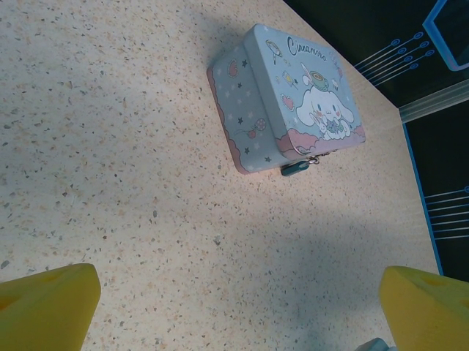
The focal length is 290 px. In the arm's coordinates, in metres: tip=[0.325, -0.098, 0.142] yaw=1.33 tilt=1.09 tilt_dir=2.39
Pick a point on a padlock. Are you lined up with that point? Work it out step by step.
Padlock: pixel (294, 168)
Going straight down, the gripper lands at: (99, 287)
Error right in the picture ~ 0.190 m
Error up in the picture ~ 0.137 m
Picture right, in the arm's axes = (cos(yaw), sin(yaw)) = (cos(1.33), sin(1.33)) = (0.238, 0.971)
Picture up, in the arm's axes = (-sin(yaw), cos(yaw)) = (-0.971, 0.238)
Move = error right * picture right + error up * picture up = 0.190 * (0.238, 0.971) + 0.137 * (-0.971, 0.238) = (-0.088, 0.217) m
Goal = tip + move = (0.325, -0.098) + (-0.088, 0.217) = (0.237, 0.119) m
Distance to move = sqrt((-0.088)**2 + 0.217**2) = 0.234 m
Lined up (within 0.02 m)? 0.234 >= 0.02, so no
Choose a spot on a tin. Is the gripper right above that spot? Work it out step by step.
Tin: pixel (293, 102)
Going straight down, the gripper lands at: (99, 287)
Error right in the picture ~ 0.116 m
Error up in the picture ~ 0.161 m
Picture right, in the arm's axes = (cos(yaw), sin(yaw)) = (cos(1.33), sin(1.33)) = (0.238, 0.971)
Picture up, in the arm's axes = (-sin(yaw), cos(yaw)) = (-0.971, 0.238)
Move = error right * picture right + error up * picture up = 0.116 * (0.238, 0.971) + 0.161 * (-0.971, 0.238) = (-0.129, 0.151) m
Goal = tip + move = (0.325, -0.098) + (-0.129, 0.151) = (0.196, 0.053) m
Distance to move = sqrt((-0.129)**2 + 0.151**2) = 0.199 m
Lined up (within 0.02 m)? 0.199 >= 0.02, so no
